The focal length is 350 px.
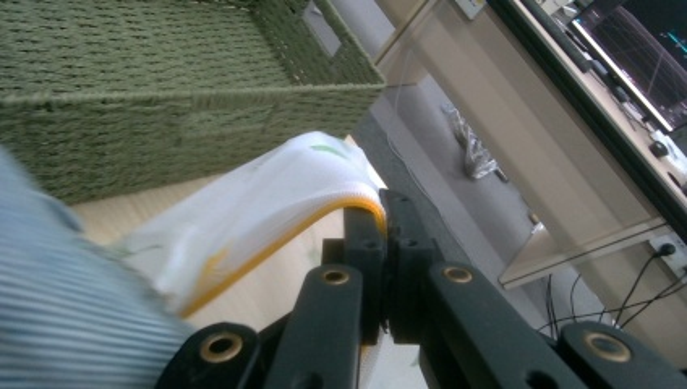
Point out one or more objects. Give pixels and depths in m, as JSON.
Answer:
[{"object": "bag", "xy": [277, 195], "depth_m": 0.106}]

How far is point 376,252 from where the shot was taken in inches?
3.07

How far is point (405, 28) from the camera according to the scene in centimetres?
155.4

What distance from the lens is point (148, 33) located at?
1.322ft

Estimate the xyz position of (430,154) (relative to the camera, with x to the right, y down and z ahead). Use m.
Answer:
(0.464, -0.215, 1.878)

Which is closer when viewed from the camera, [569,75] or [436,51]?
[569,75]

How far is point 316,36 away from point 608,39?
4.957 feet

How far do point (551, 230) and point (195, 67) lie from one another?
4.806 feet

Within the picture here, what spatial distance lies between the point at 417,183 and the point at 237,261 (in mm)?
1652

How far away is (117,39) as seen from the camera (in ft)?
1.23

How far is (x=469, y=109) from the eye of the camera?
1.51 m

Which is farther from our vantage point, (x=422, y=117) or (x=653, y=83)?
(x=422, y=117)

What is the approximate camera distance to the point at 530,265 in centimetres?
157.2

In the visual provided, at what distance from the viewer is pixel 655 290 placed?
1.21 metres

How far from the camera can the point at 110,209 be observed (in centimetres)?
29.1

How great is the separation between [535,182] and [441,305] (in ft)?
5.09

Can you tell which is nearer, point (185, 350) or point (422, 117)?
point (185, 350)

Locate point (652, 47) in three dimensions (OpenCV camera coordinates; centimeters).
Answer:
(117.1, -55.8, 132.8)
